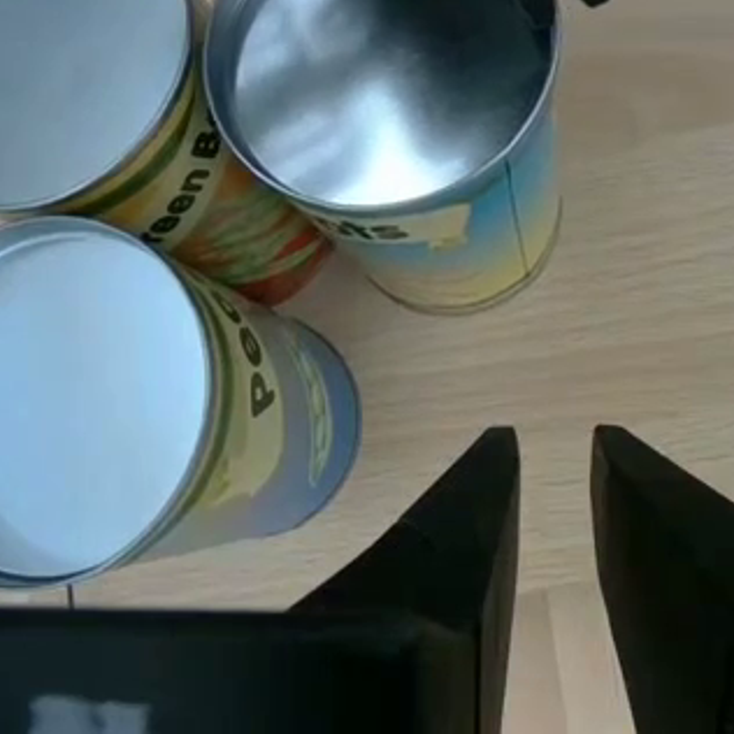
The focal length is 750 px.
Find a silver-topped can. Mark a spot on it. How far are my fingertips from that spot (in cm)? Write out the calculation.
Where the fingertips would meet: at (550, 455), depth ≈ 11.0 cm
Silver-topped can: at (377, 56), depth ≈ 14.3 cm
Ahead = object depth − fingertip depth = 14.3 − 11.0 = 3.3 cm
Right of the fingertips ≈ -3.0 cm
Down from the fingertips ≈ -7.0 cm
Distance = √(ahead² + right² + down²) = √(3.3² + (-3.0)² + (-7.0)²) = 8.3 cm
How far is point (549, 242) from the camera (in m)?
0.216
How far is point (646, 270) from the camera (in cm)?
22.6
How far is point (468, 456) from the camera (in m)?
0.095
